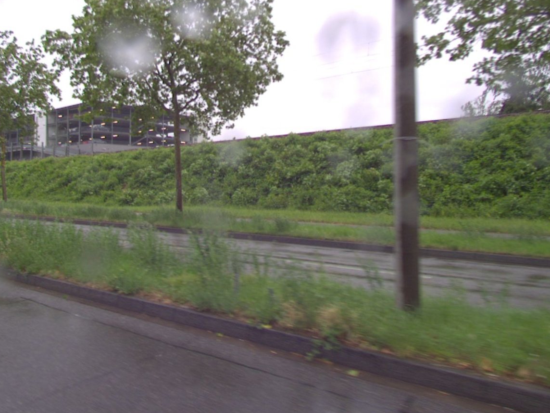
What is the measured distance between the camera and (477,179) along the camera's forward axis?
83.9 ft

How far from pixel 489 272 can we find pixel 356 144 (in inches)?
824

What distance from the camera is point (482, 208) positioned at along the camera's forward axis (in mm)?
23271

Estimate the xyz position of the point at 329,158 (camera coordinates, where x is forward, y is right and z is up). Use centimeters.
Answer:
(3198, 349, 307)

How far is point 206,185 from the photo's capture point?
118ft

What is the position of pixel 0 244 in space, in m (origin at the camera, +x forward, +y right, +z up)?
(8.19, -4.94, -0.69)

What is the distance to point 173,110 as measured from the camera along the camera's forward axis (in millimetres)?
19075

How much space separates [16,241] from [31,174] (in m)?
56.0

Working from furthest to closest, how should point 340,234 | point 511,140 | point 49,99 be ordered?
point 49,99
point 511,140
point 340,234

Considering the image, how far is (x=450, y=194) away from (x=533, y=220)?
401cm

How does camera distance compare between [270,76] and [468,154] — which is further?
[468,154]

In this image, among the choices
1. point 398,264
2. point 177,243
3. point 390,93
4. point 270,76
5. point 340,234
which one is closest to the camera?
point 390,93

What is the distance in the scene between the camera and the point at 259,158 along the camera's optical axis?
36.7 meters

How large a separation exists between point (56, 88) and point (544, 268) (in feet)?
92.4

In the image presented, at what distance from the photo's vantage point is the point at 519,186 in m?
23.7

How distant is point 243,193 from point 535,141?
1726cm

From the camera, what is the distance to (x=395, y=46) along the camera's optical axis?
461 cm

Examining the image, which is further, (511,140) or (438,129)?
(438,129)

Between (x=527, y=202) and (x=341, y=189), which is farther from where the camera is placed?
(x=341, y=189)

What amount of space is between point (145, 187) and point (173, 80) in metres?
22.6

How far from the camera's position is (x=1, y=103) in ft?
101

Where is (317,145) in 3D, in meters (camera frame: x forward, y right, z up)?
(33.58, 2.88, 4.13)

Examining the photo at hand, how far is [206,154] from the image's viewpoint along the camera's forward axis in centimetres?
4121
